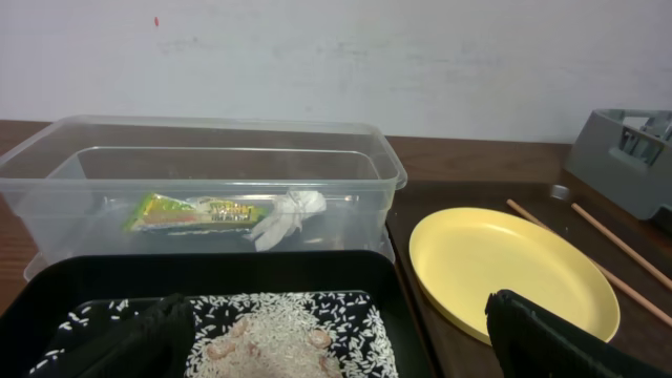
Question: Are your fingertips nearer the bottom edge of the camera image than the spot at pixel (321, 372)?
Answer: No

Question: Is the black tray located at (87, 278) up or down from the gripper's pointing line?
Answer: Down

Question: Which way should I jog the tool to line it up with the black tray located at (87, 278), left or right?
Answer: Left

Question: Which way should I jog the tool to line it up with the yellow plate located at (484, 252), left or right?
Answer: Right

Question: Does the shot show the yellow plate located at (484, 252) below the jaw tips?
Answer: No

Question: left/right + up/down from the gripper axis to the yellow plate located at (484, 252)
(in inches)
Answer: Right by 6.1 in, down by 5.7 in

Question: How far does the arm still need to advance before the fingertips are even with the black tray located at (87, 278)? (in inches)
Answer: 5.2 in

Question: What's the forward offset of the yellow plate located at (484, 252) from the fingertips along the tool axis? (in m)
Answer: 0.224 m

